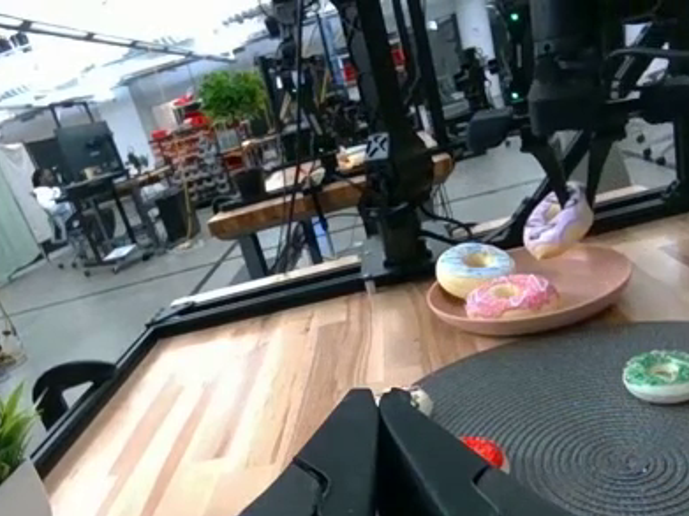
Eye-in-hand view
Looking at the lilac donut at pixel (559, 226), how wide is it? 7.1 centimetres
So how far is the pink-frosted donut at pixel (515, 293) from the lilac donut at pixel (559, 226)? 8.6 centimetres
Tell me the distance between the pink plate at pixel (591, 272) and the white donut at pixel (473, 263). 11.9 centimetres
